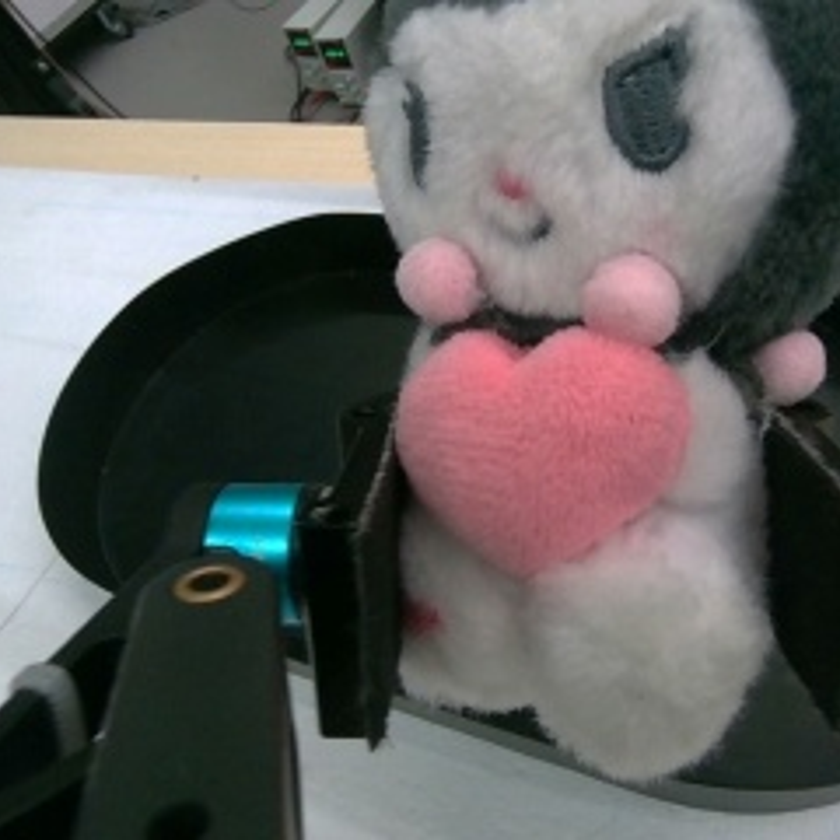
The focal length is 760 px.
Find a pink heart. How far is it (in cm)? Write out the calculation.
Pixel: (540, 432)
Endpoints: (447, 524), (627, 343)
Size in pixels = sqrt((627 - 447)^2 + (524 - 343)^2) = 255 px
Real size ≈ 2.6 cm
Depth = focal length * real size / size in pixels = 760 * 2.6 / 255 = 7.7 cm
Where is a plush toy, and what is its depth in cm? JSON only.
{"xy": [642, 148], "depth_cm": 7.5}
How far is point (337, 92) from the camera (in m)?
1.64
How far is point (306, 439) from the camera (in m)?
0.26
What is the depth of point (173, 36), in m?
2.08
